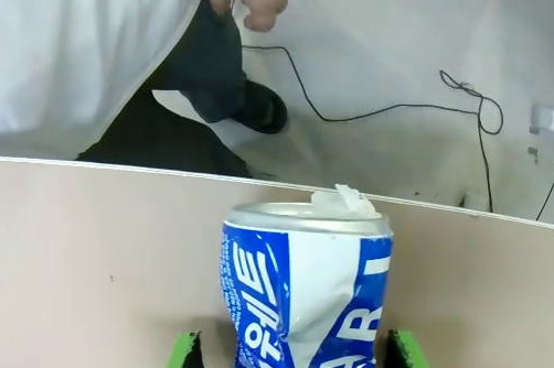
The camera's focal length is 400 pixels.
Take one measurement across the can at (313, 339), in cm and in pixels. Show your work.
Actual size ≈ 4.3 cm
Endpoints: (235, 339), (374, 339)
Size in pixels = 374 - 235 = 139 px
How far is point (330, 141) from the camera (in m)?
0.995
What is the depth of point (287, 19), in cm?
96.0
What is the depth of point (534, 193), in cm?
94.9
